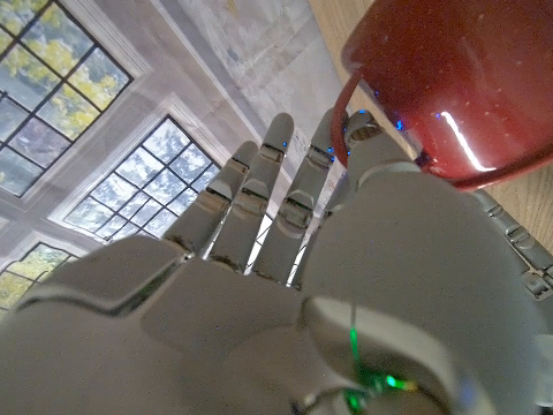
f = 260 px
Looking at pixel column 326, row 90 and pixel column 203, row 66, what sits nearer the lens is pixel column 203, row 66.
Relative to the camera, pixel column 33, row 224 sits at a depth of 442 millimetres.
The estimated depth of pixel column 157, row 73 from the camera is 390 millimetres.
